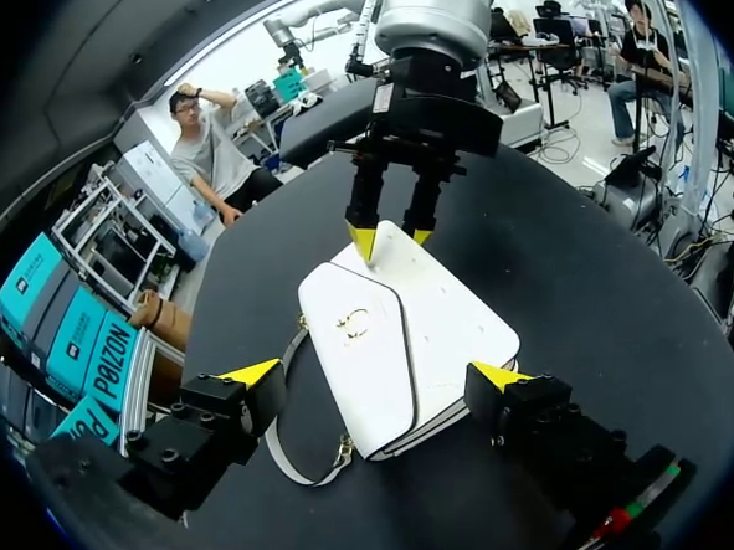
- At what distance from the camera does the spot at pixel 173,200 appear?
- about 331.6 centimeters
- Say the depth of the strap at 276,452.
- about 22.0 centimeters
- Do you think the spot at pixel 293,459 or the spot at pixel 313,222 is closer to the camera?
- the spot at pixel 293,459
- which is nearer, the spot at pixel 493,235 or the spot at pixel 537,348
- the spot at pixel 537,348
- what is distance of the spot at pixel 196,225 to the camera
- about 366.1 centimeters
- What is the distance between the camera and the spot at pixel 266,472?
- about 21.1 centimeters
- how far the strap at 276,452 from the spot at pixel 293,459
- about 2.3 centimeters
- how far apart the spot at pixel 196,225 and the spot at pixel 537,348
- about 466.2 centimeters
